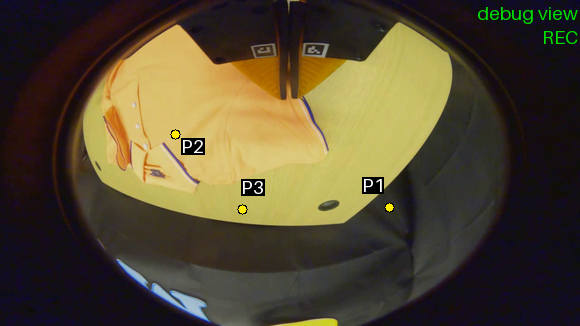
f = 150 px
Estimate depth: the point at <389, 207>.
59.1 cm
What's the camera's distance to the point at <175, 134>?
16.9 cm
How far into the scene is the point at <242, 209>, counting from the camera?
35.0 cm
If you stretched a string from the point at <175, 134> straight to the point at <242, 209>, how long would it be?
27.1 cm
